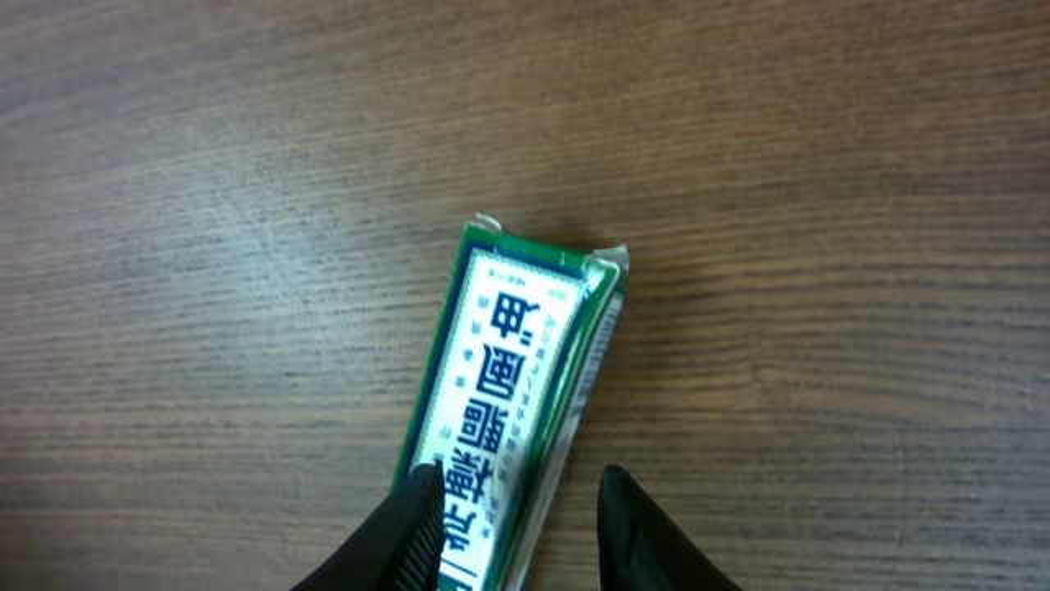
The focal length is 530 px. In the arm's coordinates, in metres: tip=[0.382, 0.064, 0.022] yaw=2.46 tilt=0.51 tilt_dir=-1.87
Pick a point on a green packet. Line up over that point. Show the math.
Green packet: at (534, 302)
Where the gripper would land: (524, 481)
Offset right in the picture ≈ 0.003 m
Offset up in the picture ≈ 0.033 m
Picture right, in the arm's axes = (cos(yaw), sin(yaw)) = (cos(2.46), sin(2.46)) = (-0.777, 0.630)
Picture up, in the arm's axes = (-sin(yaw), cos(yaw)) = (-0.630, -0.777)
Move = offset right * picture right + offset up * picture up = 0.003 * (-0.777, 0.630) + 0.033 * (-0.630, -0.777) = (-0.023, -0.024) m
New position = tip + move = (0.382, 0.064) + (-0.023, -0.024) = (0.359, 0.040) m
Distance to move = sqrt((-0.023)^2 + (-0.024)^2) = 0.033 m
Lined up already (within 0.02 m)? 0.033 >= 0.02, so no
